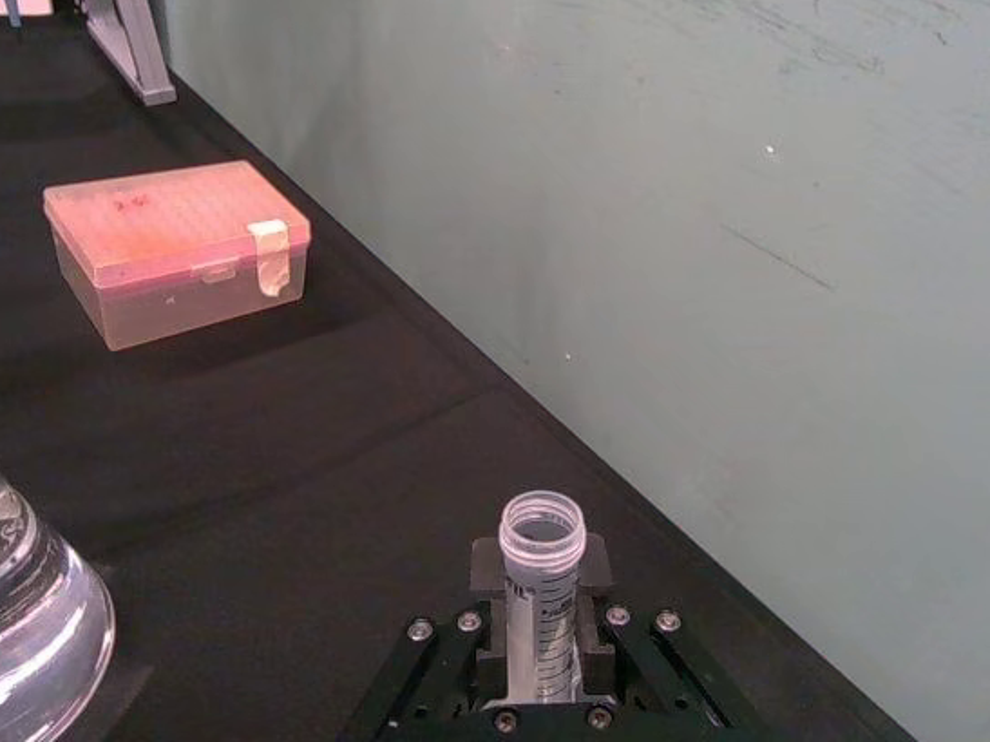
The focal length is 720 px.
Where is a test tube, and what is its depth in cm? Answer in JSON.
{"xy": [542, 523], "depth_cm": 15.0}
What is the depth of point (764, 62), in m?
0.610
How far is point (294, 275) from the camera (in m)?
0.417
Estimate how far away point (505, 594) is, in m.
0.146
